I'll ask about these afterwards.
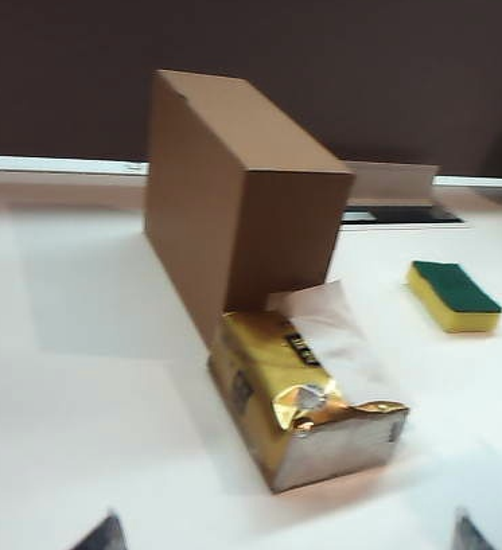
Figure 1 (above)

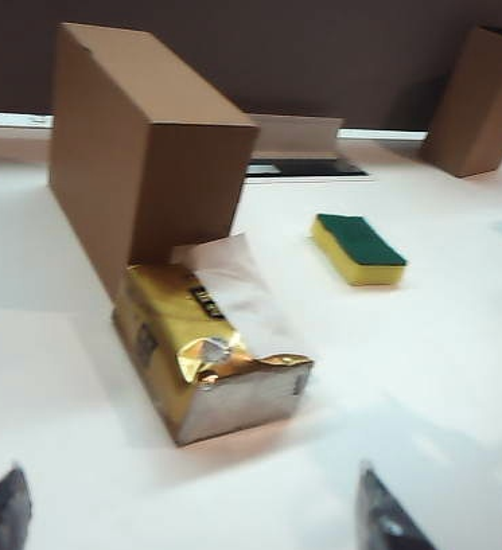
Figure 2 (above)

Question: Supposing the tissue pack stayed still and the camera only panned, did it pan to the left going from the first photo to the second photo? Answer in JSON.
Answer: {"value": "no"}

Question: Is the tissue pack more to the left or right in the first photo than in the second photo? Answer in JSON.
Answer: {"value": "right"}

